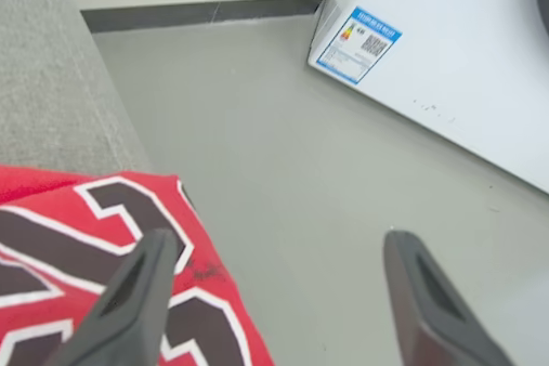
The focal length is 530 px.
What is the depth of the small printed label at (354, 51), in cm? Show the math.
Real size ≈ 9.0 cm
Endpoints: (337, 75), (379, 20)
Size in the image = √((379 - 337)² + (75 - 20)²) = 69 px
Distance from the camera = focal length × real size / size in the image = 530 × 9.0 / 69 = 69.1 cm
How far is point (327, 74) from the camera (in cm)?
71.7
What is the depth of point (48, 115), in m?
0.190
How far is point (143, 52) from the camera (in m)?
0.621
